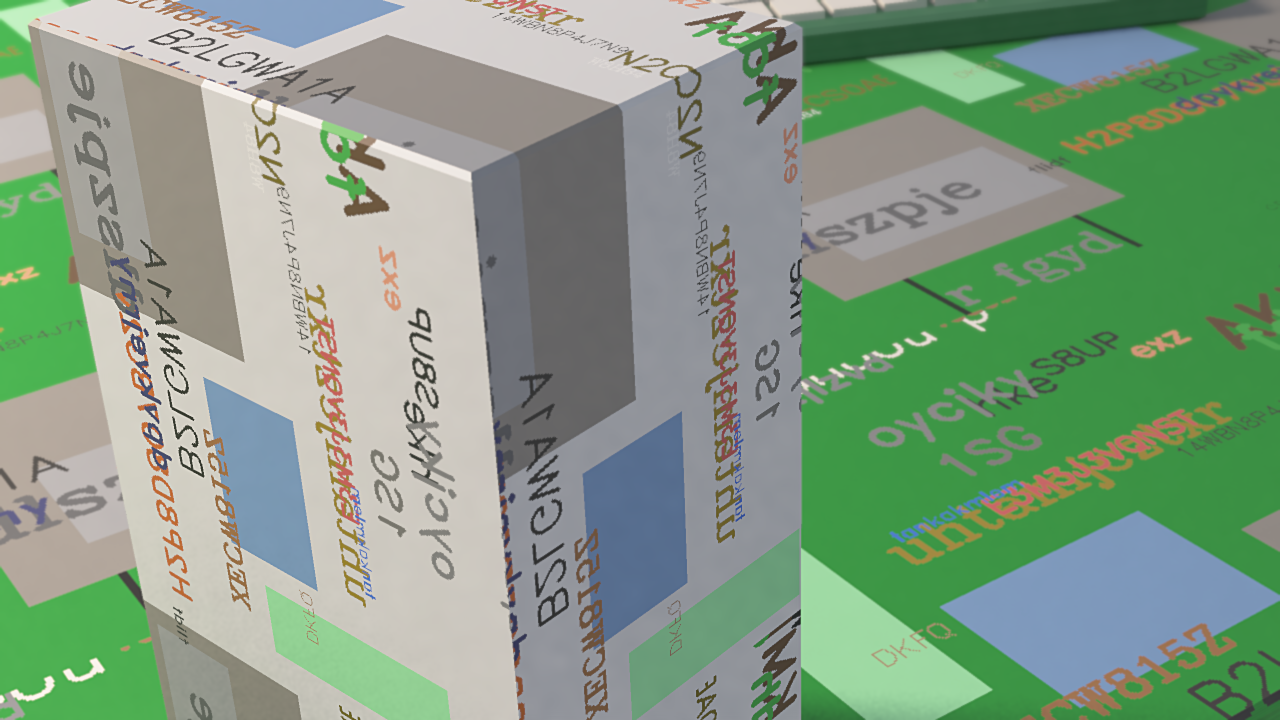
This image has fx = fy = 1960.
The depth of the point at (207, 714) is 34.0 cm.
The camera depth at the point at (738, 4) is 70.7 cm.
From where the picture was taken, the point at (677, 77) is about 25.7 cm away.
The point at (673, 162) sits 26.1 cm from the camera.
The point at (190, 454) lies at roughly 30.6 cm from the camera.
Looking through the camera, the point at (186, 640) is about 33.3 cm away.
